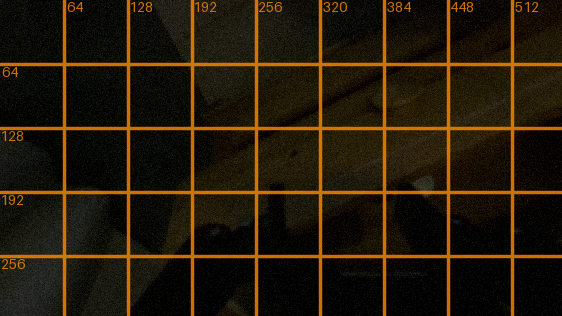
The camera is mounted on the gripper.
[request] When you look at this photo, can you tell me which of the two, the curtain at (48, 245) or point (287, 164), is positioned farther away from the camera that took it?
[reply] curtain at (48, 245)
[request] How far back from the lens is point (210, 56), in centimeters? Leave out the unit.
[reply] 87.7
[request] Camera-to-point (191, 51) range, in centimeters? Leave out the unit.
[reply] 86.4
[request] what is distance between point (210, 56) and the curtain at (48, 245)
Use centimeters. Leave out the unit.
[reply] 68.8
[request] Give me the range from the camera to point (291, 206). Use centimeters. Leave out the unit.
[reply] 27.2
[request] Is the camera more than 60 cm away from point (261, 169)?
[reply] No
